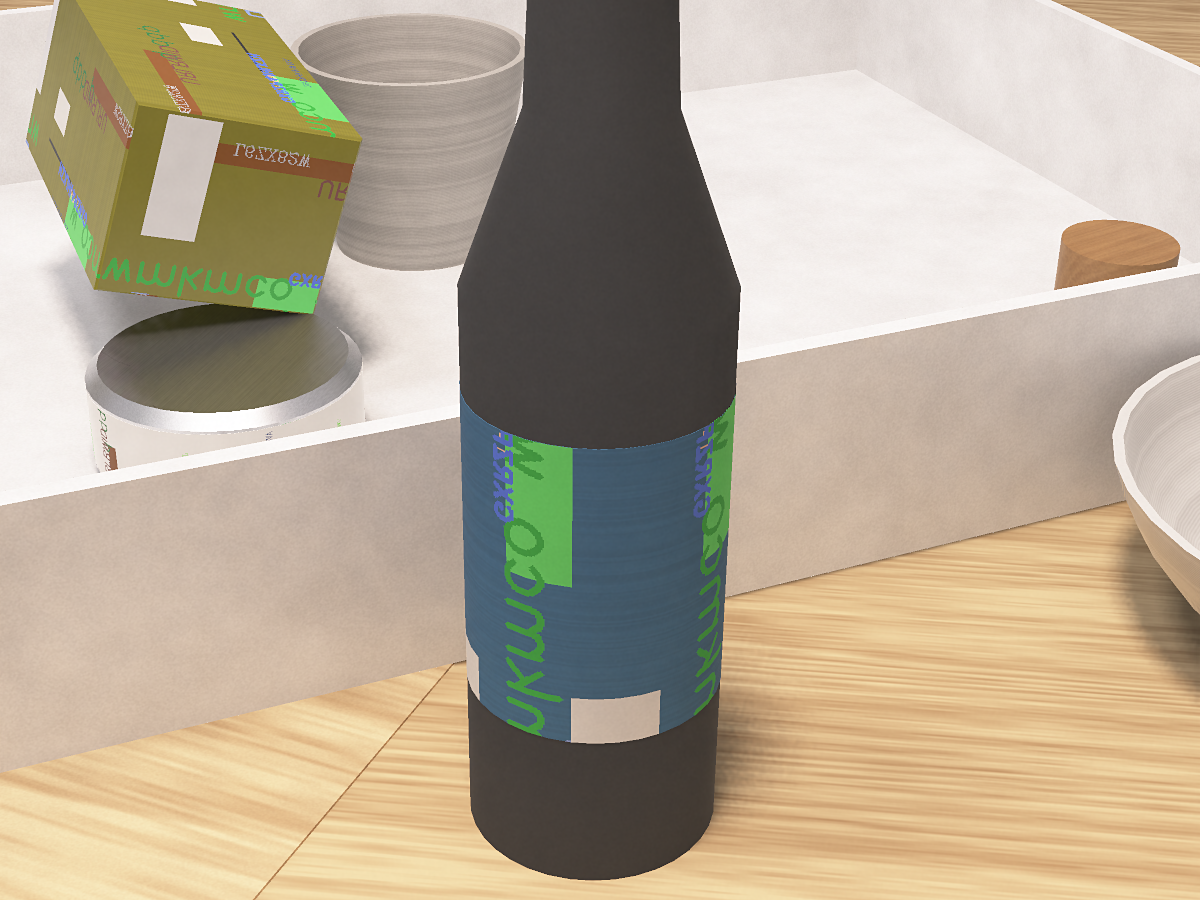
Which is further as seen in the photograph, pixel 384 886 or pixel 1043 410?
pixel 1043 410

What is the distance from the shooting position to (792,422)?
1.750 ft

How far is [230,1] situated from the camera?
81.8 centimetres

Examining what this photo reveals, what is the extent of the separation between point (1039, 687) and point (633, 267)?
20.3 cm

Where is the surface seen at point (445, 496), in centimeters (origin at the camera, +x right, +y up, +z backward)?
(-4.0, -1.2, -49.7)

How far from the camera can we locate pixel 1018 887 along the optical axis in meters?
0.449

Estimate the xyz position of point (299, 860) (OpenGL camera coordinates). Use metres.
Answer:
(-0.071, -0.097, -0.454)

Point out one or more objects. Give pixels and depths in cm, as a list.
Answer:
- box [190, 153]: 58.1 cm
- can [218, 383]: 58.2 cm

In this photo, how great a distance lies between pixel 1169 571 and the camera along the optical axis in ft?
1.653

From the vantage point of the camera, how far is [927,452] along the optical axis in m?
0.559

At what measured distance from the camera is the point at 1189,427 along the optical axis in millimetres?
573

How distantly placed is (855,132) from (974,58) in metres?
0.062

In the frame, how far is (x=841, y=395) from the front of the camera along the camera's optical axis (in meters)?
0.536

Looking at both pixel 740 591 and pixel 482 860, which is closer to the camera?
pixel 482 860

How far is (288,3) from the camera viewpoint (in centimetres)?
82.9

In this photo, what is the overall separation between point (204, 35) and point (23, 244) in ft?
0.518

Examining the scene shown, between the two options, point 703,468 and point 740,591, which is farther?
point 740,591

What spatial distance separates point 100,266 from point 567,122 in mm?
258
